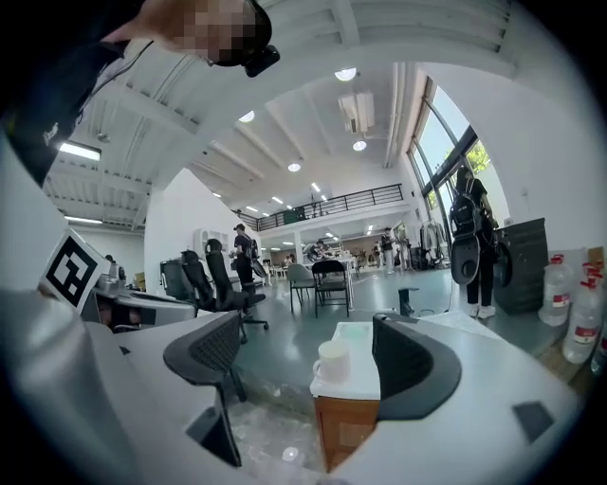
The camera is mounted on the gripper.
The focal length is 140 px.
[INFO] real distance pixel [250, 181] to pixel [354, 330]: 806 cm
[INFO] cup visible: yes
